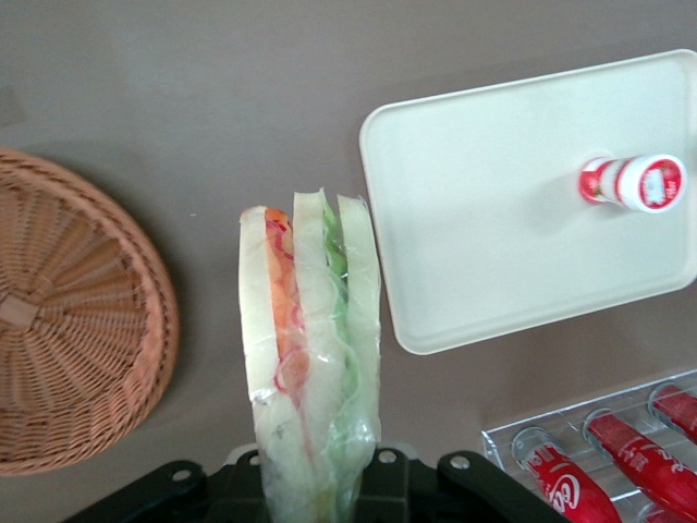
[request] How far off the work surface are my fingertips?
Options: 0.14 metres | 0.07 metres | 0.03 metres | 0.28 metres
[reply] 0.28 metres
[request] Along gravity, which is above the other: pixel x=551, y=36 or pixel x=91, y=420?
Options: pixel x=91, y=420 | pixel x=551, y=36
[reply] pixel x=91, y=420
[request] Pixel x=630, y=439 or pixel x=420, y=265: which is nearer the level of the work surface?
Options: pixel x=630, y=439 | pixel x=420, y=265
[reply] pixel x=420, y=265
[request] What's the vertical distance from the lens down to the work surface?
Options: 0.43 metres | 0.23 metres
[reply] 0.43 metres
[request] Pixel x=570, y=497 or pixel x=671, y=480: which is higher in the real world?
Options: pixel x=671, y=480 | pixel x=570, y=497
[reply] pixel x=671, y=480
